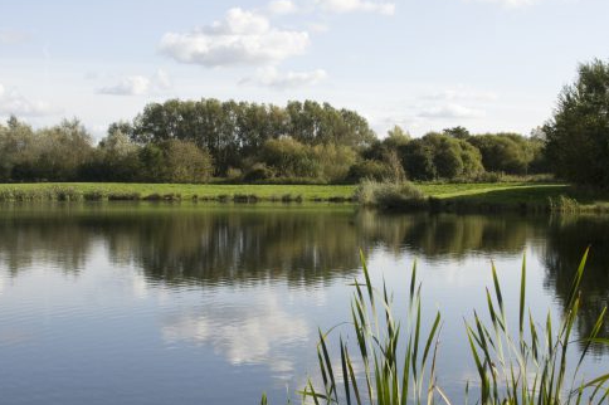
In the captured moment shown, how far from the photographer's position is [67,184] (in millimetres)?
55704

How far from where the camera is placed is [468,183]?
4948 centimetres

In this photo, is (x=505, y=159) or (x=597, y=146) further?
(x=505, y=159)

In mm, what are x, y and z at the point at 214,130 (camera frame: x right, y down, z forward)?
(-7646, -6162, 69865)

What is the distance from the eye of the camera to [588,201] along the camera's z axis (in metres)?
37.6

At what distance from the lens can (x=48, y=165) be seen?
60.9m

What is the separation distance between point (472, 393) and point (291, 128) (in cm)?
6354

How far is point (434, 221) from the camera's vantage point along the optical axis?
3303 cm

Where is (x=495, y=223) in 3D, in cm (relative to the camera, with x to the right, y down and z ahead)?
(752, 82, 3204)

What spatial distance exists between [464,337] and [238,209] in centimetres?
3157

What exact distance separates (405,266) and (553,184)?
2893 centimetres

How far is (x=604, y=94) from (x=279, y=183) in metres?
25.6

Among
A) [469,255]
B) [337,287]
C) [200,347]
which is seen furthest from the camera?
[469,255]

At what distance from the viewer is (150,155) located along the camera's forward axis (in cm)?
6033

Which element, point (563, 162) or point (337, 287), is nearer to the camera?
point (337, 287)

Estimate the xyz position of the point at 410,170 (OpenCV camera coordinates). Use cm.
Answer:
(714, -216, 5470)

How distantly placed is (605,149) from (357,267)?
66.3 feet

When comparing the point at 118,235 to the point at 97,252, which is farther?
the point at 118,235

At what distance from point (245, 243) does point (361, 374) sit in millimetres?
14980

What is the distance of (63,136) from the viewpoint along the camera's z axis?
63169mm

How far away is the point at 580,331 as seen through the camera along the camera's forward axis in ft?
36.3

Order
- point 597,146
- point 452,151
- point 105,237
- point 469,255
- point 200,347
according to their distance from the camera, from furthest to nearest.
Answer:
point 452,151
point 597,146
point 105,237
point 469,255
point 200,347

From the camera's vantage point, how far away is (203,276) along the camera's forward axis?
55.3 feet
